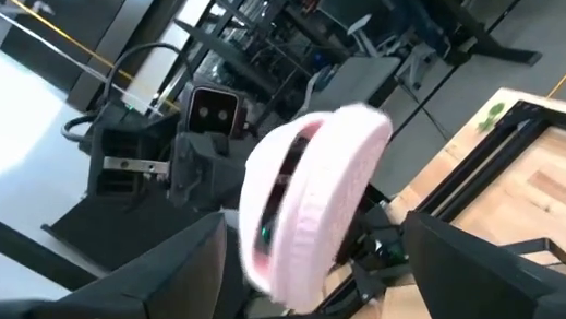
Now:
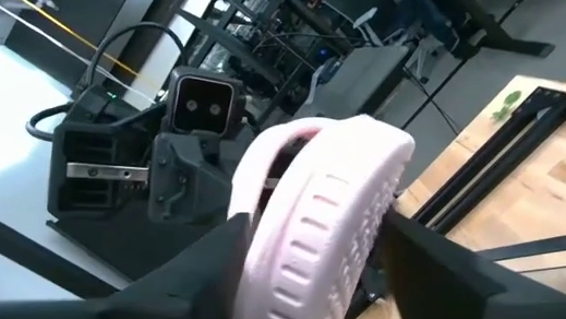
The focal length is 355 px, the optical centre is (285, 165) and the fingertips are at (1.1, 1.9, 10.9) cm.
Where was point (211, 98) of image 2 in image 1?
[219, 106]
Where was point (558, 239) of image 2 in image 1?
[525, 243]
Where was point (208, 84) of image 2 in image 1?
[218, 94]
